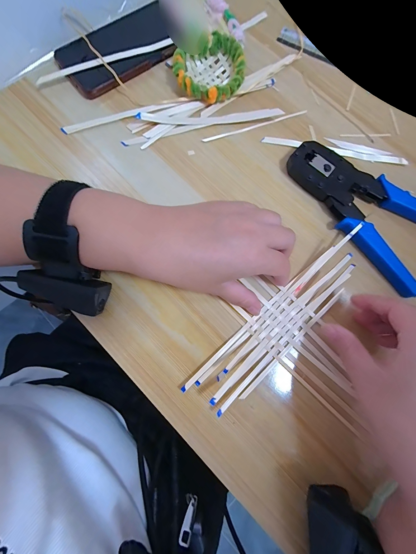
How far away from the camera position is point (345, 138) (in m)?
0.292

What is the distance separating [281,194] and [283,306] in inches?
5.17

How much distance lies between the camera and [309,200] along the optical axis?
272 mm

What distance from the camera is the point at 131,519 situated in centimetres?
20.0

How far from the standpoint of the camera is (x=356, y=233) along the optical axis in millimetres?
246

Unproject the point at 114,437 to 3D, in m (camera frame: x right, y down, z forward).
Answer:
(-0.101, 0.175, 0.255)

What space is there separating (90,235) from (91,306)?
2.75 inches

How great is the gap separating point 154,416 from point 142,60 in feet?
1.453

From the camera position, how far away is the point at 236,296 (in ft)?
0.704

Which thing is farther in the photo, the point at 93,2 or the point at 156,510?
the point at 93,2

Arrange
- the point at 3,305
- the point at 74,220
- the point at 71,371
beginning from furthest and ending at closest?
the point at 3,305
the point at 71,371
the point at 74,220

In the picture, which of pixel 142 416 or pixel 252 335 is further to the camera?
pixel 142 416

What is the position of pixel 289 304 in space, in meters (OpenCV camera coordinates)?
(0.084, 0.029, 0.240)

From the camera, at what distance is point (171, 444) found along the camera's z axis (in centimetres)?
26.3

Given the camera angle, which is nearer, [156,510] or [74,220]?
[74,220]

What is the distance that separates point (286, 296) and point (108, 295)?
179mm

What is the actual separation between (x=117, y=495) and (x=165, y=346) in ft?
0.441

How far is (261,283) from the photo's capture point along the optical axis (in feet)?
0.798

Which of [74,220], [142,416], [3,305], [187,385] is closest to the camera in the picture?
[74,220]

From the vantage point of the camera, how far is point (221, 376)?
0.221 meters

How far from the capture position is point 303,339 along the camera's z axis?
0.232 meters

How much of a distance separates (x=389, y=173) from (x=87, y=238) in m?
0.340

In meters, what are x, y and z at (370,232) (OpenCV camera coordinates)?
(0.170, -0.046, 0.245)
